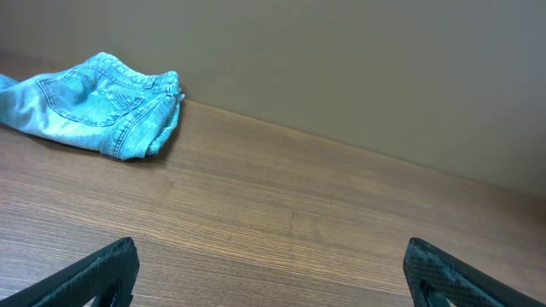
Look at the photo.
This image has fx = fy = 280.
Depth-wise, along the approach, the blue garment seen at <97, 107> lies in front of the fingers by 34.2 centimetres.
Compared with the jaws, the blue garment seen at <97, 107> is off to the left.
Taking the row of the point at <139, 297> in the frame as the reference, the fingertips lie above it.
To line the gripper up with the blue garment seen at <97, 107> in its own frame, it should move 27.3 centimetres left and 4.9 centimetres down.
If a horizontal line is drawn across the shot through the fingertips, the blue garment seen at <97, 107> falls above it.
